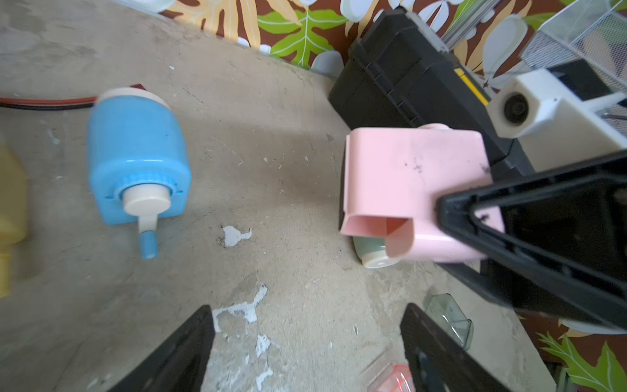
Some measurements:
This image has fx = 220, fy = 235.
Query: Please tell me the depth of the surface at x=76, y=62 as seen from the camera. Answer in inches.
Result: Depth: 8.9 in.
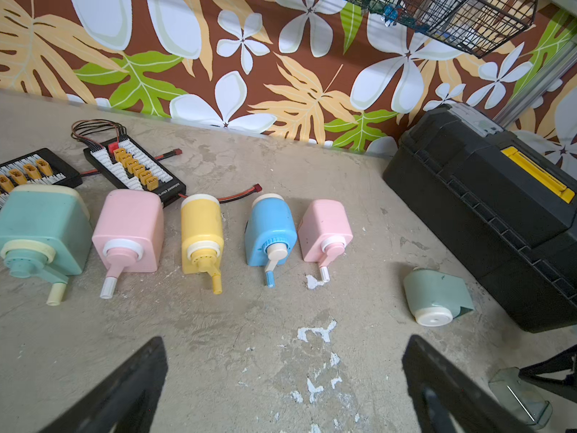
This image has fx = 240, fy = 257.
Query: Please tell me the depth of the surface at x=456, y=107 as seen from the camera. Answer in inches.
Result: Depth: 19.5 in.
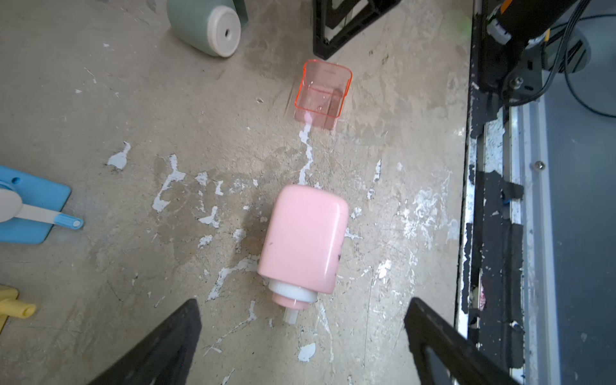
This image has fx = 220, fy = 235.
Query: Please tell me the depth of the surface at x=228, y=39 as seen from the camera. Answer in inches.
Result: Depth: 10.3 in.
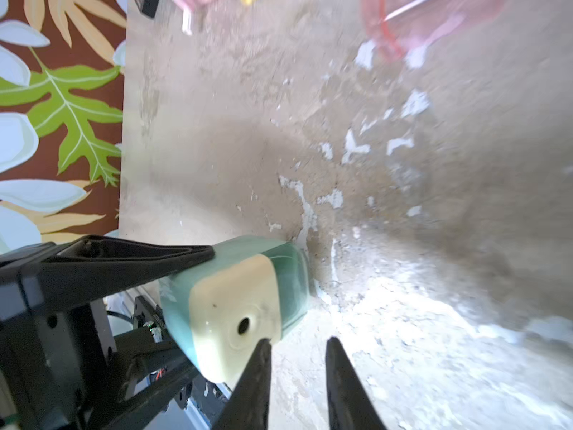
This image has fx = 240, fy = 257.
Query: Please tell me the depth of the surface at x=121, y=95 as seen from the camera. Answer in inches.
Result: Depth: 21.5 in.
